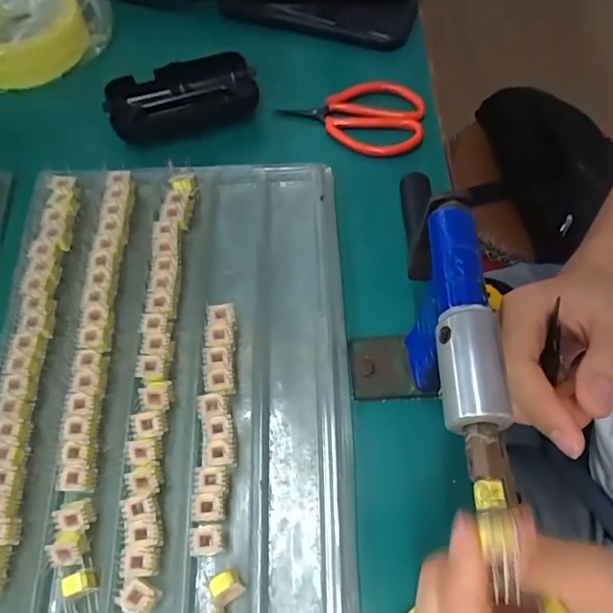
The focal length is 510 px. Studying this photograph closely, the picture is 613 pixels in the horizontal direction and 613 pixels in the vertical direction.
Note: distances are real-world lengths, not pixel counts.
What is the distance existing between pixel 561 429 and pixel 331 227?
203mm

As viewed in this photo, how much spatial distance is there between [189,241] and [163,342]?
87mm

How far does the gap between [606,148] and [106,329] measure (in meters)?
0.747

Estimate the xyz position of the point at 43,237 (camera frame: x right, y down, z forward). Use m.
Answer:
(-0.169, -0.042, 0.345)

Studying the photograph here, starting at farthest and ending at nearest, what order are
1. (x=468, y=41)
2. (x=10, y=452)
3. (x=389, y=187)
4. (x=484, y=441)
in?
(x=468, y=41) > (x=389, y=187) > (x=10, y=452) > (x=484, y=441)

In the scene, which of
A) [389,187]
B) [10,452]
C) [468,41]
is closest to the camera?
[10,452]

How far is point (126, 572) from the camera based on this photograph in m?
0.246

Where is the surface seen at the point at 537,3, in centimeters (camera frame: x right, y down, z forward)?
(46.5, -60.1, 107.5)

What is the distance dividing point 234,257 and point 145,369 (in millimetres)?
103

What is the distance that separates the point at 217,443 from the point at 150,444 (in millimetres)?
37

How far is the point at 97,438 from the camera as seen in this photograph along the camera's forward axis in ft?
0.954

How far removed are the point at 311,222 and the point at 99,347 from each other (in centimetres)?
15.9

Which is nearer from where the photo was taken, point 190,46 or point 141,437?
point 141,437

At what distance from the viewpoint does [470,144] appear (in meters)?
0.728

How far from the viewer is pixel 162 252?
0.341 m

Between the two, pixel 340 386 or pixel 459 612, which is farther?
pixel 340 386

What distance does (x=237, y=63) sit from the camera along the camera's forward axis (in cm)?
42.5

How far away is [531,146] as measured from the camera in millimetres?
732

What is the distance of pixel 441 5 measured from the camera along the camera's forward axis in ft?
2.717

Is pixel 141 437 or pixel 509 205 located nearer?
pixel 141 437

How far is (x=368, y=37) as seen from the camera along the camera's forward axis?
45.3 cm

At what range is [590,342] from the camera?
9.26 inches

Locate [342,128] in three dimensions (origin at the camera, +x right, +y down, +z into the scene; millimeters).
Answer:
(29, -135, 410)
